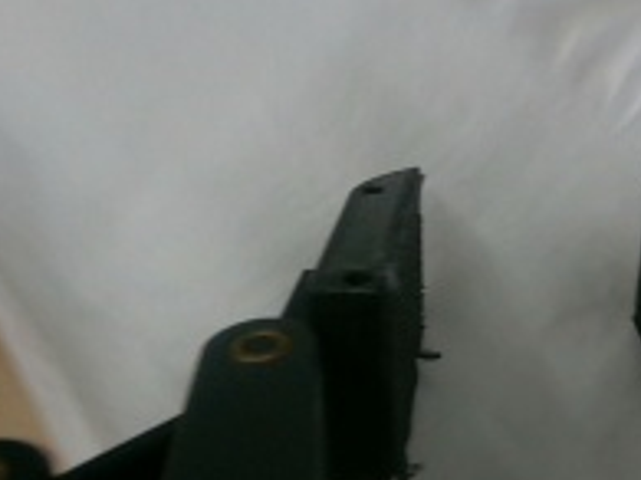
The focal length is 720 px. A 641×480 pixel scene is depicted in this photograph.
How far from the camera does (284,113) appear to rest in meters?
0.232

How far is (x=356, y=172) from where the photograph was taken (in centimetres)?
21.3

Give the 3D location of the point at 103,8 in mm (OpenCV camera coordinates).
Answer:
(-77, -85, 274)

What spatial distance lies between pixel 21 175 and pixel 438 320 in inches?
5.35

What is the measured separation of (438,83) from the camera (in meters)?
0.227

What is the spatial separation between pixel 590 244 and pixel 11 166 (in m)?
0.175

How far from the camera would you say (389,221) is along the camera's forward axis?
0.303 ft

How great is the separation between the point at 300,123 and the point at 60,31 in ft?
0.330

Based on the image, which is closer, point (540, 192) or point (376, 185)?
point (376, 185)

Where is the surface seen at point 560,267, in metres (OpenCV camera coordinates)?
(0.064, 0.008, 0.183)

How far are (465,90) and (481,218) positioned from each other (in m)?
0.050

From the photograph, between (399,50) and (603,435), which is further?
(399,50)

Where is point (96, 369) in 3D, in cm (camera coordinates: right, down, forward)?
(-5.4, 3.2, 19.5)

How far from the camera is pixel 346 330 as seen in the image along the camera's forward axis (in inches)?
3.01

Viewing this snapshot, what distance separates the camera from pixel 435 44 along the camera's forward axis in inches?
9.35

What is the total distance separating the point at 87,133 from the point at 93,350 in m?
0.076

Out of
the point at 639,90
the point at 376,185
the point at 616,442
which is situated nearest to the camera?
the point at 376,185

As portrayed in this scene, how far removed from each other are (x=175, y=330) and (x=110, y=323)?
0.018 meters

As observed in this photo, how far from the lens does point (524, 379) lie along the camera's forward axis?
17.0 cm

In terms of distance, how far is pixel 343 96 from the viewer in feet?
0.760

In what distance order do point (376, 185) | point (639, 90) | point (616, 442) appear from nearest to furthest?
1. point (376, 185)
2. point (616, 442)
3. point (639, 90)

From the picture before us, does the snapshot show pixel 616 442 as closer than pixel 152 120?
Yes

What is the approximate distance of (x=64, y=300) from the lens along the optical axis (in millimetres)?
209
